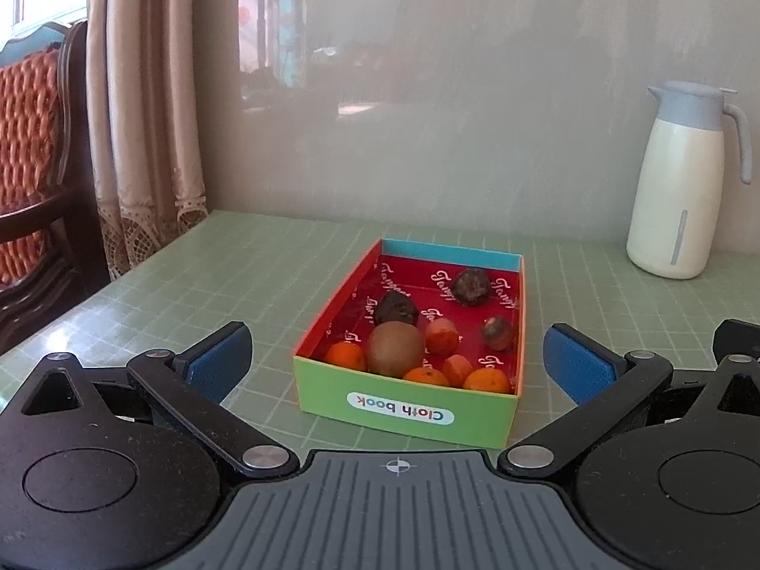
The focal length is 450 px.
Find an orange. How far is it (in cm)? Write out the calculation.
Pixel: (346, 355)
Endpoints: (327, 350), (365, 358)
Size in the image = √((365 - 327)² + (358 - 350)²) = 39 px
Real size ≈ 3.1 cm
Depth = focal length · real size / size in the image = 450 · 3.1 / 39 = 35.8 cm
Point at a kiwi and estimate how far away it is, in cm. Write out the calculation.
Pixel: (393, 347)
Endpoints: (365, 343), (424, 354)
Size in the image = √((424 - 365)² + (354 - 343)²) = 60 px
Real size ≈ 4.8 cm
Depth = focal length · real size / size in the image = 450 · 4.8 / 60 = 36.0 cm
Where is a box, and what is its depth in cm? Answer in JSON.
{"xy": [420, 271], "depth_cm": 51.3}
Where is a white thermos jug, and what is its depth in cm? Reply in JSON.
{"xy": [681, 173], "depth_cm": 49.1}
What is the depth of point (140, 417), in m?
0.080
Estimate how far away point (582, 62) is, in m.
0.591
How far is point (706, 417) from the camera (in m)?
0.061
